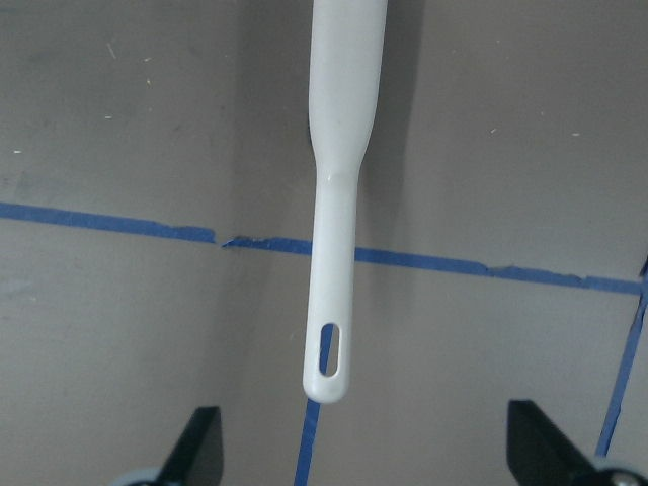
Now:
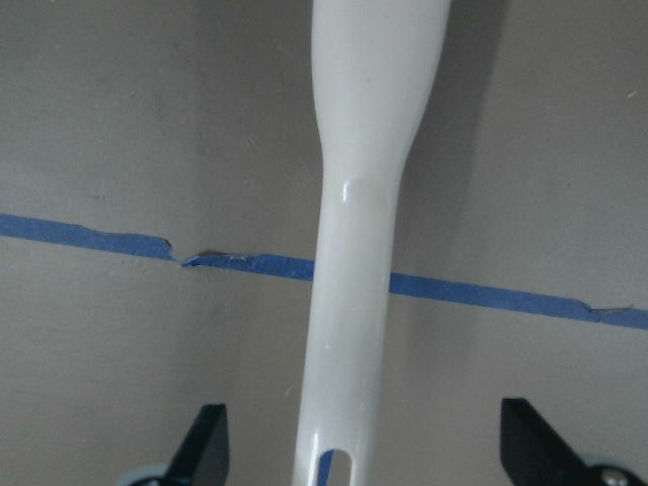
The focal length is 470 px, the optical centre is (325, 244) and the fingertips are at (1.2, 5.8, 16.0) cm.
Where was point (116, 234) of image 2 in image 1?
[179, 227]
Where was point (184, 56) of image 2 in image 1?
[227, 114]
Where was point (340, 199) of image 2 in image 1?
[327, 188]
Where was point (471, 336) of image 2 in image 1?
[412, 290]
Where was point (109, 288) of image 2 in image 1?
[172, 264]
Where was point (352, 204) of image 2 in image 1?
[334, 192]
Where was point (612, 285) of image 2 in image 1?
[498, 250]
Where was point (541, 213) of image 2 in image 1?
[448, 204]
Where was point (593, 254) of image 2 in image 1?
[484, 231]
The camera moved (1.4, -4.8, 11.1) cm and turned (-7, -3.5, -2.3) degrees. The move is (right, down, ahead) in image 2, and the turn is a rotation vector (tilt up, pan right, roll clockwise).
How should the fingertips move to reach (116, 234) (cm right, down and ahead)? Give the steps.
In image 1: (179, 227)
Lens distortion: small
Corrected for the turn = (179, 227) rotated by (7, 3.5, 2.3) degrees = (210, 164)
Shift in x = 210 − 116 = 94 px
Pixels from centre = 210 − 325 = -115 px
Depth = (focal length × move right − pixels from centre × move ahead) / shift = (470 × 1.4 − (-115) × 11.1) / 94 = (658 − (-1276.5)) / 94 = 1934.5 / 94 = 20.6 cm
Right of the camera = (x − centre x) × depth / focal length = (116 − 325) × 20.6 / 470 = -9.2 cm
Down from the camera = (y − centre y) × depth / focal length = (234 − 244) × 20.6 / 470 = -0.4 cm
From the fingertips = (right, down, depth) − fingertips = (-9.2, -0.4, 20.6) − (1.2, 5.8, 16.0) = (-10.4, -6.2, 4.6) cm
Is that point where the fingertips would close? no
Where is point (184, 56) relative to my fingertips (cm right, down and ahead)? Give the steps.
In image 1: (227, 114)
Lens distortion: small
Corrected for the turn = (227, 114) rotated by (7, 3.5, 2.3) degrees = (260, 48)
Shift in x = 260 − 184 = 76 px
Pixels from centre = 260 − 325 = -65 px
Depth = (focal length × move right − pixels from centre × move ahead) / shift = (470 × 1.4 − (-65) × 11.1) / 76 = (658 − (-721.5)) / 76 = 1379.5 / 76 = 18.2 cm
Right of the camera = (x − centre x) × depth / focal length = (184 − 325) × 18.2 / 470 = -5.5 cm
Down from the camera = (y − centre y) × depth / focal length = (56 − 244) × 18.2 / 470 = -7.3 cm
From the fingertips = (right, down, depth) − fingertips = (-5.5, -7.3, 18.2) − (1.2, 5.8, 16.0) = (-6.7, -13.1, 2.2) cm
Is that point where the fingertips would close? no
